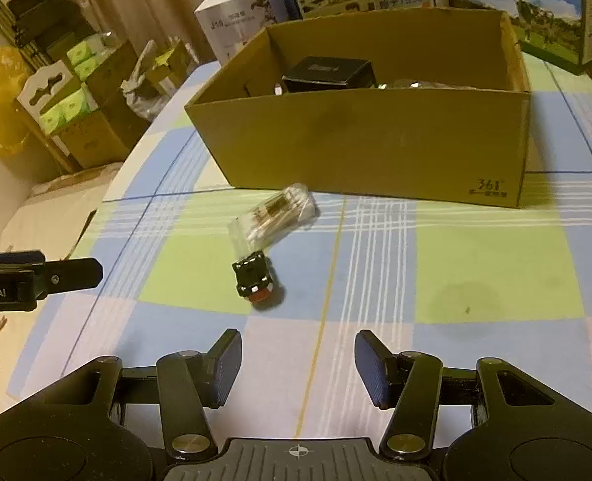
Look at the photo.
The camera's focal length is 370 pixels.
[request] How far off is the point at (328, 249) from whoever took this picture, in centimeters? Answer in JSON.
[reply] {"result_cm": 35.0}
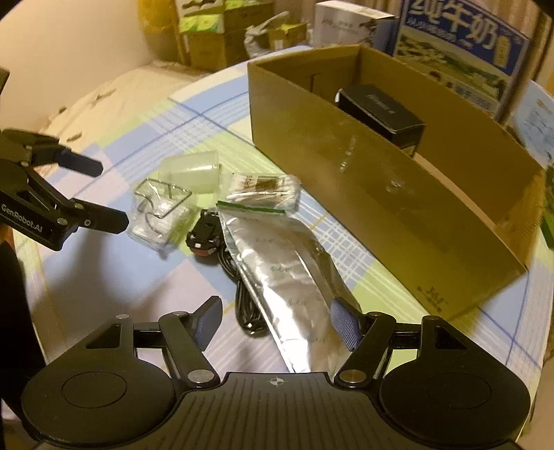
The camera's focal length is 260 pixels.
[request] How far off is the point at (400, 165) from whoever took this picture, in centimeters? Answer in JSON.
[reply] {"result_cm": 16.9}
